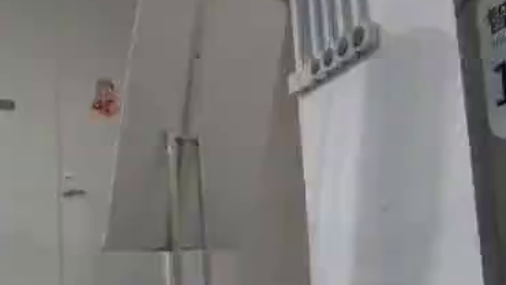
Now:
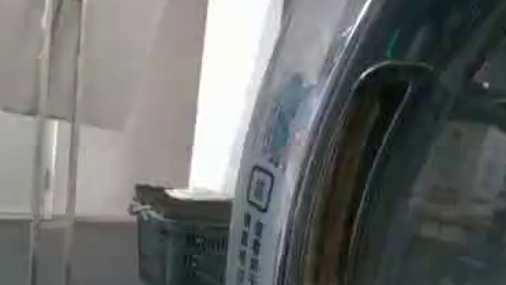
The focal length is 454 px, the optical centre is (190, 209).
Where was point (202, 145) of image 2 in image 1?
[321, 245]
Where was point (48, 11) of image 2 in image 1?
[173, 159]
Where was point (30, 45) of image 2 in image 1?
[162, 191]
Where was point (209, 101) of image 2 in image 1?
[319, 203]
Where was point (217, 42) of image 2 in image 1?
[316, 148]
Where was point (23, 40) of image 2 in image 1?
[156, 187]
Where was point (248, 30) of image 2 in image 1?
[346, 132]
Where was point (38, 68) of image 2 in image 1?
[171, 209]
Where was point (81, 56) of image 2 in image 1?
[204, 190]
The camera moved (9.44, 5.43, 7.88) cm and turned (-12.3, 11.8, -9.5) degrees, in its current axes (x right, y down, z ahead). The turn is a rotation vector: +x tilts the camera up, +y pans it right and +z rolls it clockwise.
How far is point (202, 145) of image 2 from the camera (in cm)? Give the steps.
In image 1: (321, 245)
Lens distortion: small
Corrected for the turn = (321, 245) rotated by (12.3, -11.8, 9.5) degrees = (225, 161)
Parallax in x = 225 − 202 = 23 px
Pixels from centre = 225 − 190 = 35 px
Depth = (focal length × move right − pixels from centre × move ahead) / parallax = (454 × 9.44 − 35 × 7.88) / 23 = (4285.76 − 275.8) / 23 = 4009.96 / 23 = 174.3 cm
